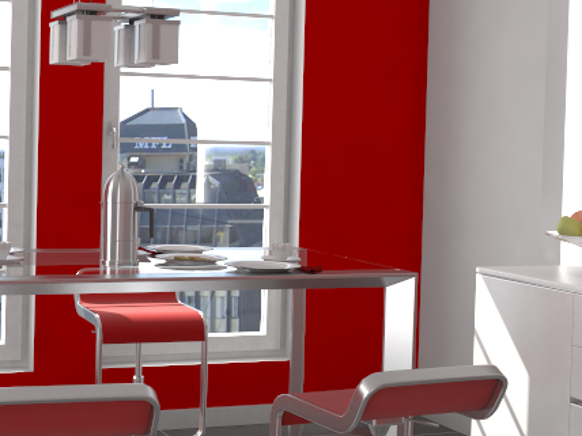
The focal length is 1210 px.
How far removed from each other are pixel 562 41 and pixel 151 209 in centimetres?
254

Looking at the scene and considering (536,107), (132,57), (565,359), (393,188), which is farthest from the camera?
(393,188)

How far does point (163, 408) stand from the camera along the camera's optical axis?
222 inches

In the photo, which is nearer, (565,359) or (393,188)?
(565,359)

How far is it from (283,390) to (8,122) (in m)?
1.85

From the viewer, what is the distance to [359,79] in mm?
5968

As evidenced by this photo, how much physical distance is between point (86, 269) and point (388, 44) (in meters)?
3.12

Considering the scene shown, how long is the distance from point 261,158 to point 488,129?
1.09 metres

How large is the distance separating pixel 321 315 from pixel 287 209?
0.55 m

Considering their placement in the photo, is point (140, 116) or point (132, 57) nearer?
point (132, 57)

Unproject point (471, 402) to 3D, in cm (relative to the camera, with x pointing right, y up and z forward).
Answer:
(42, -43, 291)

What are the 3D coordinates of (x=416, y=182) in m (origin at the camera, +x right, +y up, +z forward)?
(0.63, 0.18, 6.15)

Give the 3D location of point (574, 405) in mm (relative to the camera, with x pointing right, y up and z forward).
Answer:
(992, -659, 4380)

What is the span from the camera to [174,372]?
18.6 ft

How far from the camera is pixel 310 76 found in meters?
5.85

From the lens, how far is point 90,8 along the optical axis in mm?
3256

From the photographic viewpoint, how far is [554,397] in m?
4.48

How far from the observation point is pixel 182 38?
569 cm

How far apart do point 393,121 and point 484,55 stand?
61 cm

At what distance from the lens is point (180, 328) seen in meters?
4.26

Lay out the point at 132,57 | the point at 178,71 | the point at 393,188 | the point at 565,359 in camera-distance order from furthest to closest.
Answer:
the point at 393,188 → the point at 178,71 → the point at 565,359 → the point at 132,57

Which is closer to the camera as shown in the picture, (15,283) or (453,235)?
(15,283)

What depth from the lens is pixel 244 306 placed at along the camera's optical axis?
5.92 meters
